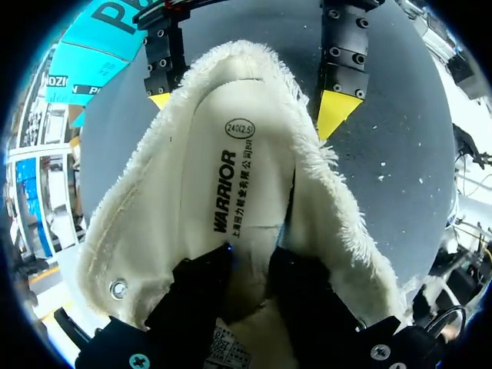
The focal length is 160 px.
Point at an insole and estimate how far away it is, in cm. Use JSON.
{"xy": [238, 168], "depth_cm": 9.3}
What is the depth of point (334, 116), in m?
0.07
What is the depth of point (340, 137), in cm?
9.0
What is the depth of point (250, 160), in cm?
9.2
